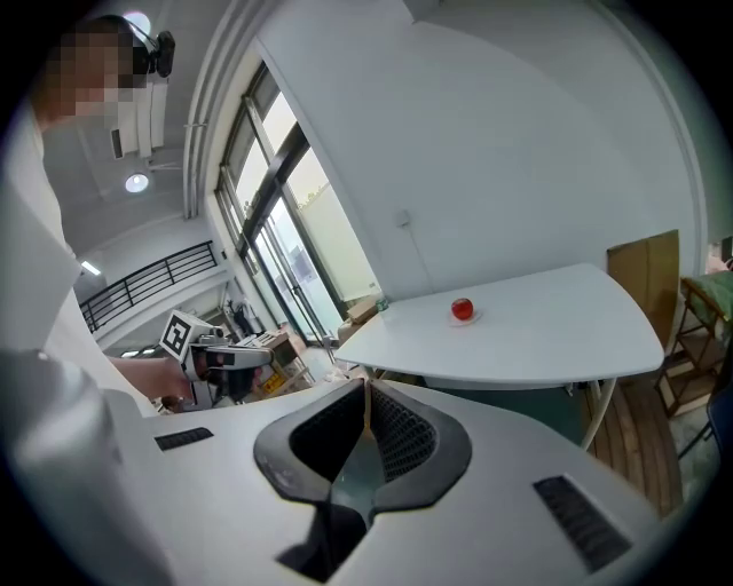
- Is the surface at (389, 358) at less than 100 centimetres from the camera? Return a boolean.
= true
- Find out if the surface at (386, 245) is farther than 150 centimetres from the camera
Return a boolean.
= false
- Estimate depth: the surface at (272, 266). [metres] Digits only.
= 2.739
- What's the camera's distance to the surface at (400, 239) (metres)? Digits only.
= 1.039
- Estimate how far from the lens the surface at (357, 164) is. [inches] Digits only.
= 38.1
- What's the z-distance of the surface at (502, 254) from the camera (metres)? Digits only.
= 0.747
